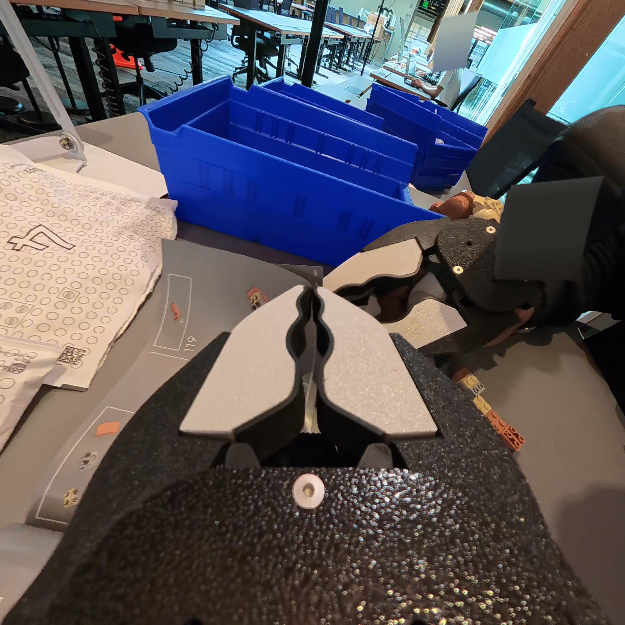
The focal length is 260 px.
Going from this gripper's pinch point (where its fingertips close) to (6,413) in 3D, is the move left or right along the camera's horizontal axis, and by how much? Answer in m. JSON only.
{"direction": "left", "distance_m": 0.163}

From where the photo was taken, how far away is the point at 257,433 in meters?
0.065

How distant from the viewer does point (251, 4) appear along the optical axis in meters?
3.380

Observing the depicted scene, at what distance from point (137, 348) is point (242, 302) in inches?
3.49

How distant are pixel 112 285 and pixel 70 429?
0.339 ft

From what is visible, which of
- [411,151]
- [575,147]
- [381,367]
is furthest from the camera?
[411,151]

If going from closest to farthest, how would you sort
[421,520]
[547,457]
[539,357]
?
[421,520] < [547,457] < [539,357]

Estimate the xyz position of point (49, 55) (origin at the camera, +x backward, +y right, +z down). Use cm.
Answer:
(-237.4, -237.9, -232.6)

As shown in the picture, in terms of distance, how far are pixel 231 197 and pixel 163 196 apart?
113mm

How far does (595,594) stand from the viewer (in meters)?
0.172

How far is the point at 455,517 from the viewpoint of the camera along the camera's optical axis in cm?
4.6

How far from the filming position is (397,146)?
0.384 meters

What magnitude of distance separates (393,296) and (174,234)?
223 millimetres

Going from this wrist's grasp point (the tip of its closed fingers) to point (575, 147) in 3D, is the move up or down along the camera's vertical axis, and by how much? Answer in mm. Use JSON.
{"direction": "up", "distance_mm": 56}

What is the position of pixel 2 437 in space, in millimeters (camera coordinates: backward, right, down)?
(-138, -163, 66)

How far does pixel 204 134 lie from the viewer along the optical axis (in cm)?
21.6

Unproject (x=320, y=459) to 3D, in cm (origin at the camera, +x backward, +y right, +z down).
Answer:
(-17.6, 0.5, 9.9)

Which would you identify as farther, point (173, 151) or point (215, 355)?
point (173, 151)

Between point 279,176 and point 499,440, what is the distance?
24.2cm

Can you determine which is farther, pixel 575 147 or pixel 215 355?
pixel 575 147

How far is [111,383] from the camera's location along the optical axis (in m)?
0.175

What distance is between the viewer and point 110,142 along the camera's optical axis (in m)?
0.358

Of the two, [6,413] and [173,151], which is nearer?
[6,413]

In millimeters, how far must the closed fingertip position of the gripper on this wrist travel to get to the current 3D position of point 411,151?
363

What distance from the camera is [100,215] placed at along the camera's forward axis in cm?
23.4

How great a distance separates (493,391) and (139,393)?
12.08 inches

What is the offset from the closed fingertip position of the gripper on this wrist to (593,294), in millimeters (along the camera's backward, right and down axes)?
(-124, 286, -7)
